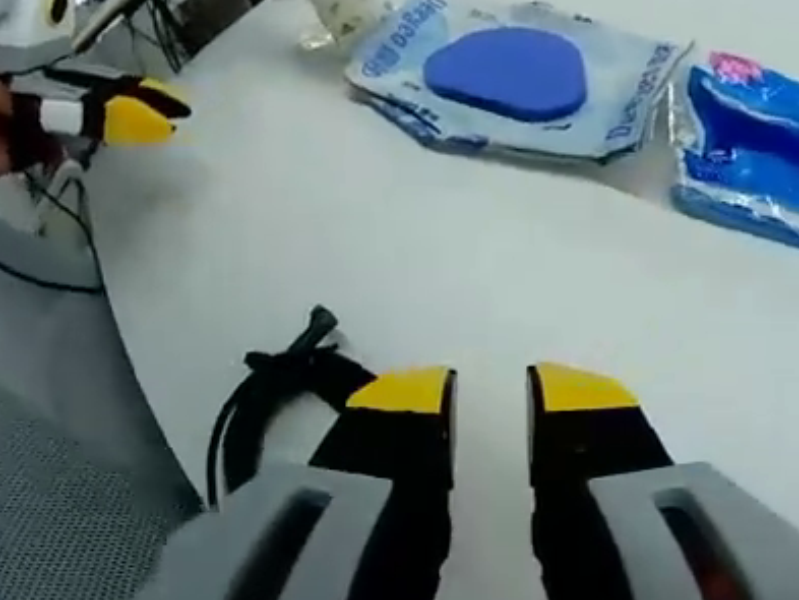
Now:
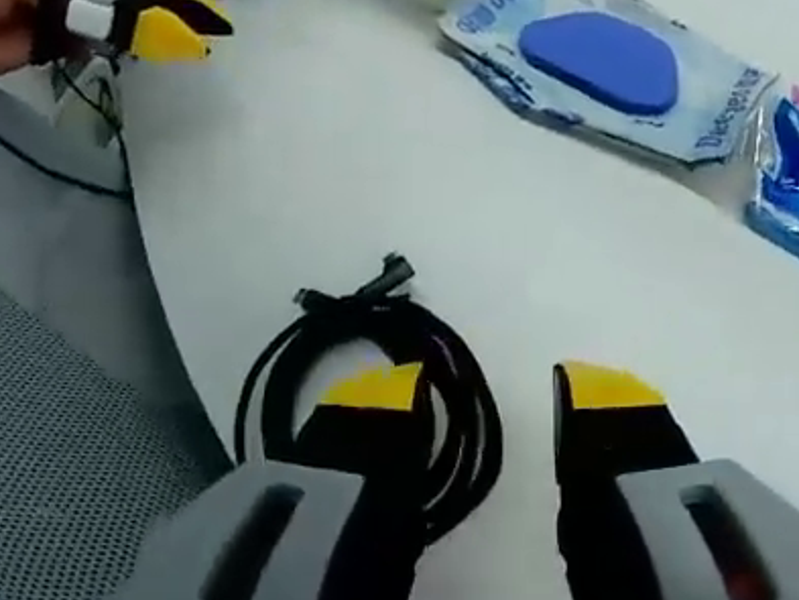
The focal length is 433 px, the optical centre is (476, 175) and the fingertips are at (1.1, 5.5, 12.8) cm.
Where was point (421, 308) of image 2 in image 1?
[343, 356]
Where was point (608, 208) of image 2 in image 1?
[524, 223]
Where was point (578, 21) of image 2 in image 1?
[481, 40]
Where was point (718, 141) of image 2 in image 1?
[628, 129]
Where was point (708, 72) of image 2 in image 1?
[620, 61]
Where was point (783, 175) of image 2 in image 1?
[710, 149]
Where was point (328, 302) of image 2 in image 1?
[267, 360]
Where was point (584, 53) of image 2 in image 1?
[488, 72]
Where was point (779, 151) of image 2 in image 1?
[700, 124]
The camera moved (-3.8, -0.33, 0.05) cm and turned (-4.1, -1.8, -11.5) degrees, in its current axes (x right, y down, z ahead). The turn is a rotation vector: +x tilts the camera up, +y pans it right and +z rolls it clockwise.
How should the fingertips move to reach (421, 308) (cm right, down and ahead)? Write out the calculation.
In image 1: (343, 356)
Lens distortion: too large to triangulate
Depth ≈ 16.8 cm
Right of the camera ≈ -2.2 cm
Down from the camera ≈ 5.4 cm
Offset = (right, down, depth) − fingertips = (-2.2, 5.4, 16.8) − (1.1, 5.5, 12.8) = (-3.3, -0.1, 4.0) cm
If I closed now, would that point be between the fingertips? no
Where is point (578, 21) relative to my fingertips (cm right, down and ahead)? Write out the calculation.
In image 1: (481, 40)
Lens distortion: too large to triangulate
Depth ≈ 27.8 cm
Right of the camera ≈ 7.0 cm
Down from the camera ≈ -10.6 cm
Offset = (right, down, depth) − fingertips = (7.0, -10.6, 27.8) − (1.1, 5.5, 12.8) = (5.9, -16.1, 15.0) cm
If I closed now, would that point be between the fingertips? no
